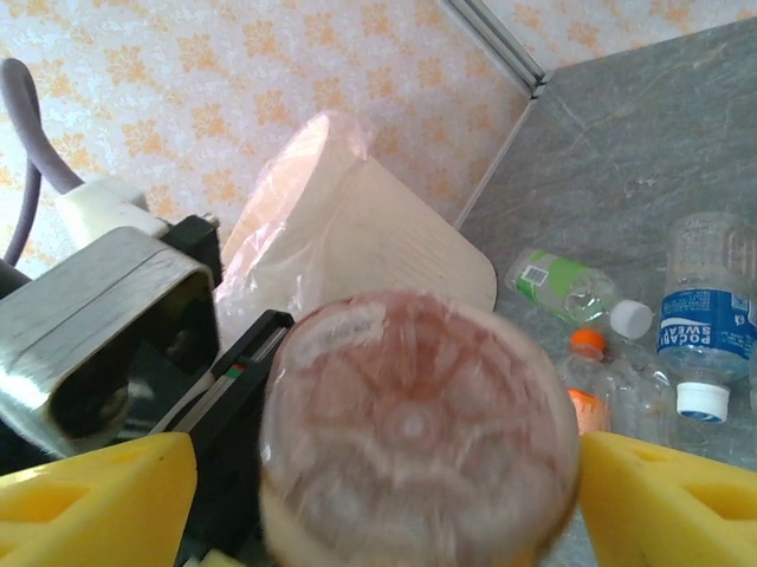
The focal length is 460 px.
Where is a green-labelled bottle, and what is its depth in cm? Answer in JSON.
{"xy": [556, 284], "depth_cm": 46.1}
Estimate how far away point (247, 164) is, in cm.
70.8
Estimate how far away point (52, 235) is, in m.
0.549
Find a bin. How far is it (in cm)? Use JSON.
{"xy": [366, 223], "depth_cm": 49.4}
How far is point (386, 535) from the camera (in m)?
0.068
